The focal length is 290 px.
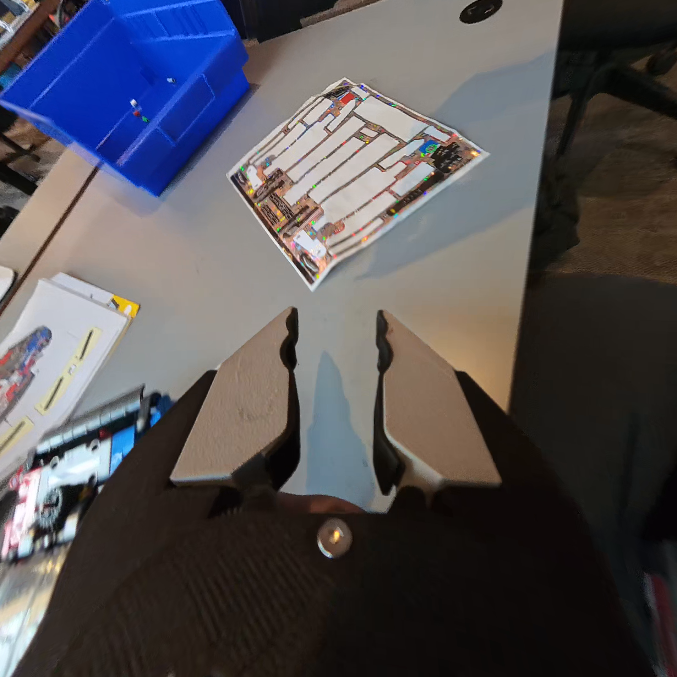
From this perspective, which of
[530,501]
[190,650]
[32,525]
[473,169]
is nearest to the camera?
[190,650]

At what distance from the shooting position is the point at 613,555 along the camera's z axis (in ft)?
0.554

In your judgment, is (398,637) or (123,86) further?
(123,86)

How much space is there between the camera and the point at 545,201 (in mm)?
610

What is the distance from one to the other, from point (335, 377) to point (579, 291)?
22.0 centimetres

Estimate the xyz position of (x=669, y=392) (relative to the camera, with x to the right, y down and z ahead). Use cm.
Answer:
(21.3, 3.5, 18.5)

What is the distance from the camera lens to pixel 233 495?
6.3cm

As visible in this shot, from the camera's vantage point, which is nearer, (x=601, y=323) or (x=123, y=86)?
(x=601, y=323)

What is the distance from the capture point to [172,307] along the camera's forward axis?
0.865 ft

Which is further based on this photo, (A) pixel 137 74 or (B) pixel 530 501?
(A) pixel 137 74

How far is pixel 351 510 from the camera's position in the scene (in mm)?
148

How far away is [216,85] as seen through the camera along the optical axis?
0.322 meters

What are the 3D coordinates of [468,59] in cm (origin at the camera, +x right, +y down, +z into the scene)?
(11.0, -23.8, 24.3)

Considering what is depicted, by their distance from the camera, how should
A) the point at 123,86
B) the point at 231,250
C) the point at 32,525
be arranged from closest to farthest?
the point at 32,525 < the point at 231,250 < the point at 123,86

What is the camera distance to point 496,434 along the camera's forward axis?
7.3cm

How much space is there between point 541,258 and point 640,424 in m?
0.663

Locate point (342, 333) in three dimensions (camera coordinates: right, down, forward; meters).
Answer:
(0.003, -0.003, 0.192)

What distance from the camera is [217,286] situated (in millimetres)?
253

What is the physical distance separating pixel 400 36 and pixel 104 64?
460 mm

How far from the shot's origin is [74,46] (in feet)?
1.347

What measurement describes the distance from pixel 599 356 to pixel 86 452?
0.344m

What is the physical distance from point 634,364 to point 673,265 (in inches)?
32.63

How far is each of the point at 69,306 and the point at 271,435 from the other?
381 millimetres
